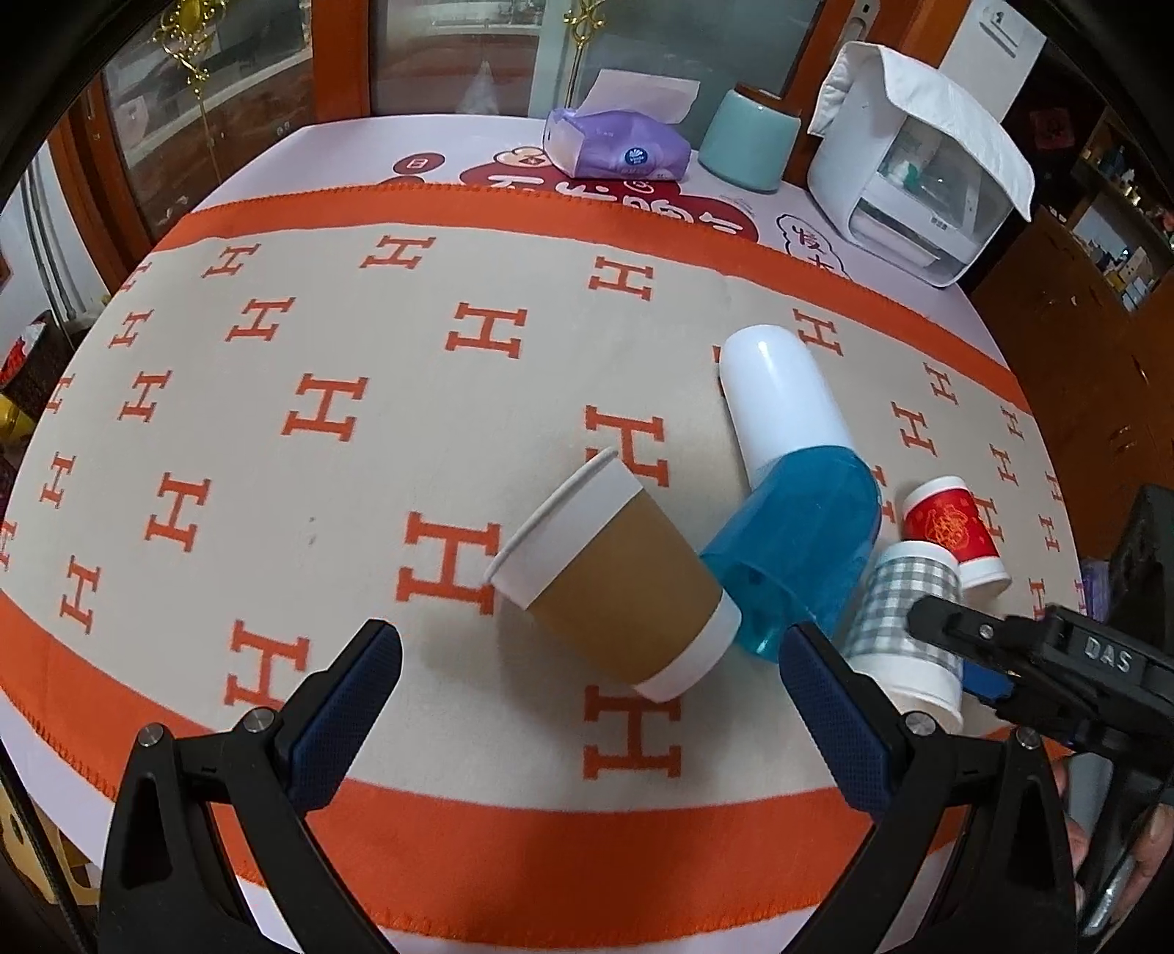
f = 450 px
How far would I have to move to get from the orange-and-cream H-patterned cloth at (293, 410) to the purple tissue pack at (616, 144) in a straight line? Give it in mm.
About 391 mm
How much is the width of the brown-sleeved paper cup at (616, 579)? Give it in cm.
About 6.0 cm
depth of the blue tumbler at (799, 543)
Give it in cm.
About 17.1 cm
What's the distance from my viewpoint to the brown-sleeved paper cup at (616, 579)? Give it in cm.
About 15.2 cm
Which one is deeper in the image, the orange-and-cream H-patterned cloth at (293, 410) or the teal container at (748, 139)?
The teal container
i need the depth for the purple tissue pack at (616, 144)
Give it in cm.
About 35.3 cm
